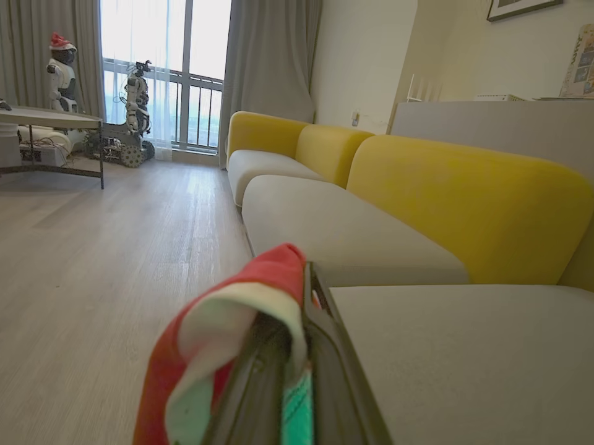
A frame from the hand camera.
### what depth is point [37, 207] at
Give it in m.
About 1.656 m.

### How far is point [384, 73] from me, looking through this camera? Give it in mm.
About 2187 mm.

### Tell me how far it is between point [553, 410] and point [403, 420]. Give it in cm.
About 20.7 cm.

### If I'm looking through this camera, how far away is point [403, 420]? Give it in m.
About 0.321 m.

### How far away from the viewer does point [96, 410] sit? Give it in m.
About 0.650 m.

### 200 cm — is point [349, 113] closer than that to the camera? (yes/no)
No.

